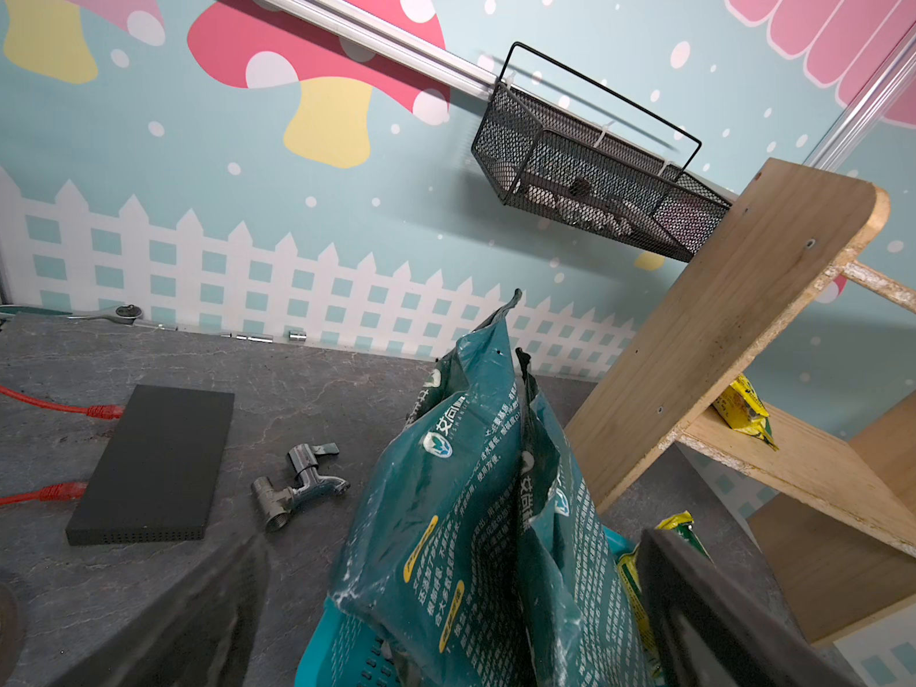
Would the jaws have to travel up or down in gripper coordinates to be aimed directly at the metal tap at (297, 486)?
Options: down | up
down

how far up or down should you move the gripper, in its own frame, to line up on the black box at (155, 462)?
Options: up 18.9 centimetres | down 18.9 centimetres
down 18.9 centimetres

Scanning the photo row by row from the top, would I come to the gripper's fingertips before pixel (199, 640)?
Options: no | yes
yes

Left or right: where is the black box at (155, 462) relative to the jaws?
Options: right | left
left

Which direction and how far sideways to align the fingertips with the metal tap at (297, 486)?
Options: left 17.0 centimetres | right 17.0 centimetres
left 17.0 centimetres

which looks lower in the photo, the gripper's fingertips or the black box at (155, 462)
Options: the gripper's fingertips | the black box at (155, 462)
the gripper's fingertips

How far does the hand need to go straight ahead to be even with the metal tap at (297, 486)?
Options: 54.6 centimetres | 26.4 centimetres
26.4 centimetres

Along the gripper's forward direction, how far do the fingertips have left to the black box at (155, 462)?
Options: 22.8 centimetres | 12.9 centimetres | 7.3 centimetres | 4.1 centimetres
22.8 centimetres

